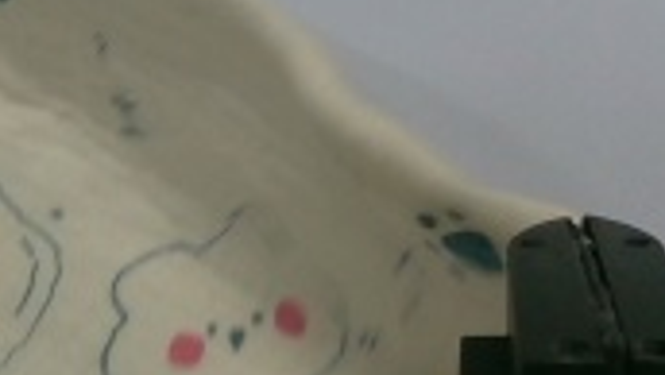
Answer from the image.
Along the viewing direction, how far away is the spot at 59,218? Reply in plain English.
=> The spot at 59,218 has a depth from the camera of 8.3 inches.
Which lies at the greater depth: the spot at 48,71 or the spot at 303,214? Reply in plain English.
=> Of the spot at 48,71 and the spot at 303,214, the camera is farther from the spot at 48,71.
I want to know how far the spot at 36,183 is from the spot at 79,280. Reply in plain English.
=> The distance of the spot at 36,183 from the spot at 79,280 is about 1.3 inches.
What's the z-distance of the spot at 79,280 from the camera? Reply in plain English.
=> The z-distance from the camera to the spot at 79,280 is 7.8 inches.
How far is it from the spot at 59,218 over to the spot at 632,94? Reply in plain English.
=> The Euclidean distance from the spot at 59,218 to the spot at 632,94 measures 5.7 inches.
